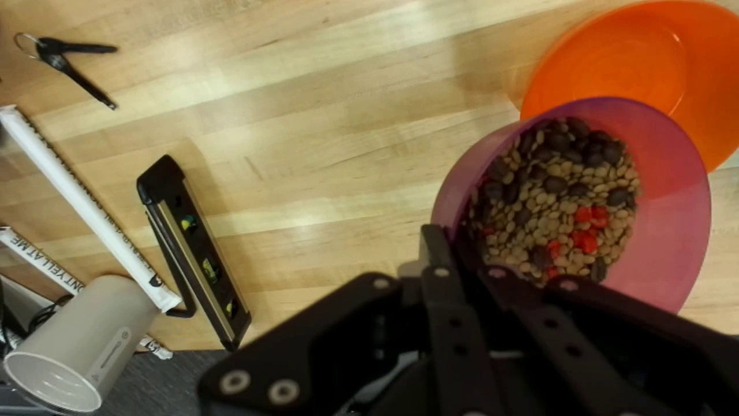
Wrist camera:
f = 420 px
The translucent purple bowl at (675, 231) appears at a camera distance of 0.192 m.
When the pale cup at (97, 330) and the point at (264, 339) are compared by camera distance, the farther is the pale cup at (97, 330).
The depth of the black level at (199, 253) is 0.407 m.
Relative to the camera, the point at (18, 355) sits at a depth of 0.414 m.
The point at (45, 240) appears at a camera distance of 0.488 m.
Seen from the camera, the point at (555, 191) lies at a depth of 0.200 m.
